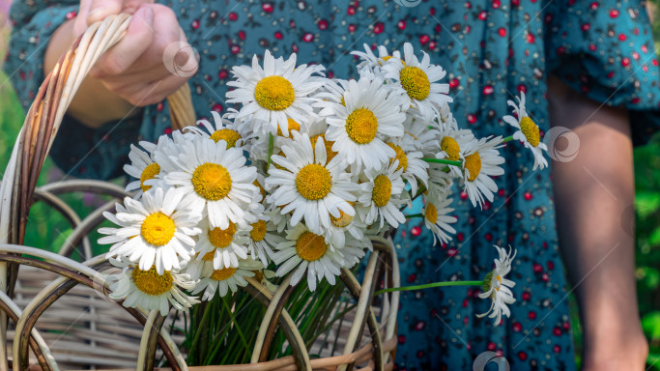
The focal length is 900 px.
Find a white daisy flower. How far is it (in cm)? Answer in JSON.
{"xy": [153, 230], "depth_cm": 50.7}
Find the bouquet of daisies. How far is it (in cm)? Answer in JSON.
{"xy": [304, 183], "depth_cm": 52.9}
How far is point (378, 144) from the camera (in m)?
0.541
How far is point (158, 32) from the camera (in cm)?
65.8
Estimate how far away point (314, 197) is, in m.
0.530
